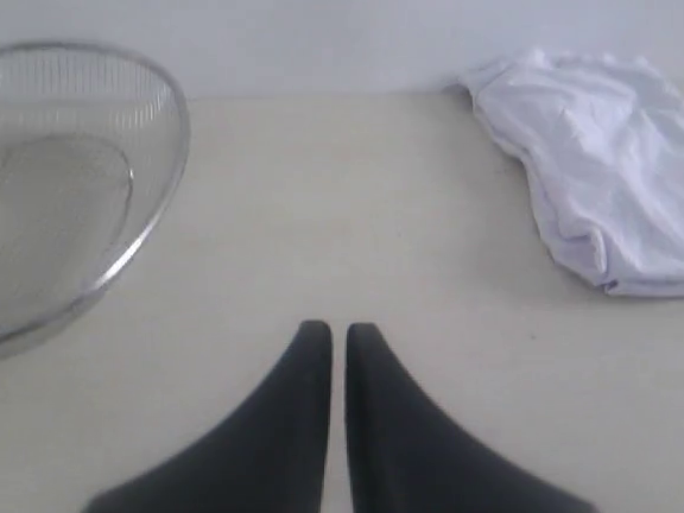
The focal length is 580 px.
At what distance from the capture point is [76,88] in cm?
50.8

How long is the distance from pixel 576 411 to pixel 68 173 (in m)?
0.422

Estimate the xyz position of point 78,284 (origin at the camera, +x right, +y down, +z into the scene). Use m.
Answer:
(-0.179, 0.019, 0.405)

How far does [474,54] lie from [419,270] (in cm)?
28.9

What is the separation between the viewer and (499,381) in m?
0.390

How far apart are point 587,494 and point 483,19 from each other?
0.445 meters

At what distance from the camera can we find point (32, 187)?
0.468 m

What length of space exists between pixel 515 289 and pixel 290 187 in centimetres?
20.6

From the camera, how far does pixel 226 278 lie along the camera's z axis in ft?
1.398

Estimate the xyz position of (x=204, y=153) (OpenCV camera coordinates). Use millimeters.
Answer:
(-124, -93, 526)

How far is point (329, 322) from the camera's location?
0.408 m

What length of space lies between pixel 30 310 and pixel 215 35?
29.0cm

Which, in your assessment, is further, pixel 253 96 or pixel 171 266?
pixel 253 96

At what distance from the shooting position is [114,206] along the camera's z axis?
0.462m

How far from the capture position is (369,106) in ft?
2.019

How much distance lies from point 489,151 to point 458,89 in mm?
110

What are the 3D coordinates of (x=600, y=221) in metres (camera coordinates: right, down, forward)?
(0.205, -0.028, 0.464)

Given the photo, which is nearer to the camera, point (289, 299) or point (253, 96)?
point (289, 299)

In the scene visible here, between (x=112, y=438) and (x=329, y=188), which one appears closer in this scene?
(x=112, y=438)

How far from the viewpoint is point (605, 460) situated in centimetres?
35.9

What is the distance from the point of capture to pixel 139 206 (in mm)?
457
